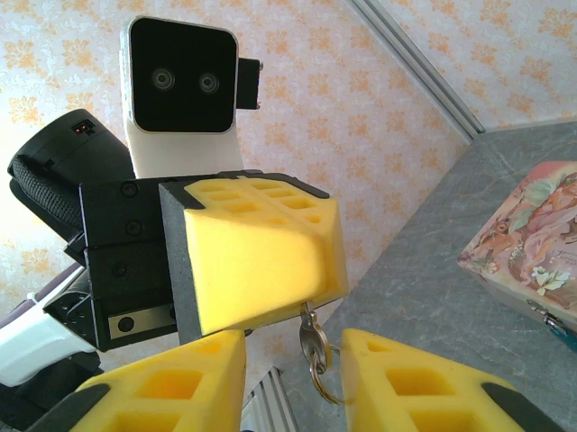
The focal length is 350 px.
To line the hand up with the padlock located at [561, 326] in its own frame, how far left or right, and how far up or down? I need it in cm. 25.9 right; 17.3 down
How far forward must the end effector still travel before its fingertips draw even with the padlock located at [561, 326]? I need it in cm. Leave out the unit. 18.6
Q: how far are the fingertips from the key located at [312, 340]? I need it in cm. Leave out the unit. 0.5
